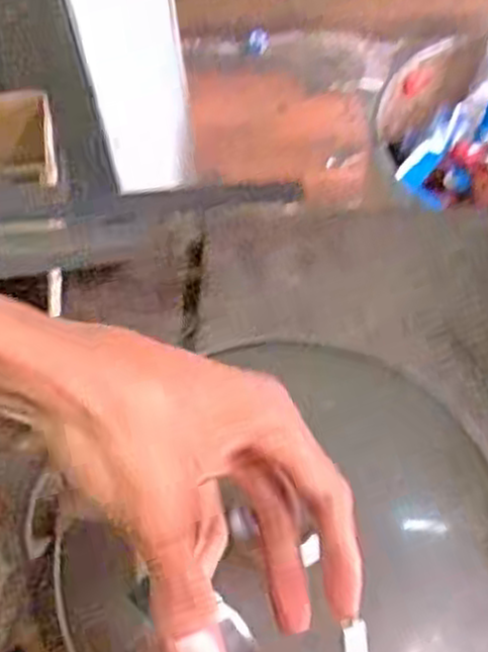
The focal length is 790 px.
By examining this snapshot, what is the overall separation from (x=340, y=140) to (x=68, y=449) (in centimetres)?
170.4

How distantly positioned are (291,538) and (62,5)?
0.586 meters

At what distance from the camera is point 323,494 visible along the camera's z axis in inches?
12.02

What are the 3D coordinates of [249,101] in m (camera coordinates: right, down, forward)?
(0.012, -0.542, 1.885)

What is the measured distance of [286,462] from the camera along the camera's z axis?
0.973 ft

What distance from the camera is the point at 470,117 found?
1.108 meters

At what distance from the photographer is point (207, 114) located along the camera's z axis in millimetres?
1876

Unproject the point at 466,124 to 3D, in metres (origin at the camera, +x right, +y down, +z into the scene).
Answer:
(0.314, -0.285, 1.108)

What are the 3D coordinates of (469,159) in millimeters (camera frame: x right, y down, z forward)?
(314, -233, 1098)

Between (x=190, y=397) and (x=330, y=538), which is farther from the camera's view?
(x=330, y=538)

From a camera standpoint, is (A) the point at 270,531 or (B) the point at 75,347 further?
(A) the point at 270,531

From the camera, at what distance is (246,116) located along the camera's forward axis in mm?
1889

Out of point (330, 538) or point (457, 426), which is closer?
point (330, 538)

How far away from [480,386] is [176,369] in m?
0.275

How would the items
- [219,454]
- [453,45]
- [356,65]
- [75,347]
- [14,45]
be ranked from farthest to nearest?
1. [356,65]
2. [453,45]
3. [14,45]
4. [219,454]
5. [75,347]

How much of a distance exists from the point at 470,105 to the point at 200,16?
942mm

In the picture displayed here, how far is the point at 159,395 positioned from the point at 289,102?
1727 millimetres

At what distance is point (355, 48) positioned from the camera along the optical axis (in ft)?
6.015

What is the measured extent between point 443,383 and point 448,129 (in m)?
0.685

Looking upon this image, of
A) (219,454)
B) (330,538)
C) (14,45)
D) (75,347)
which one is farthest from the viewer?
(14,45)

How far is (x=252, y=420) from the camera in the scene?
0.922 ft

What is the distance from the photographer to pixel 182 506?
10.22 inches

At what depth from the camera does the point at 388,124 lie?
1.128m
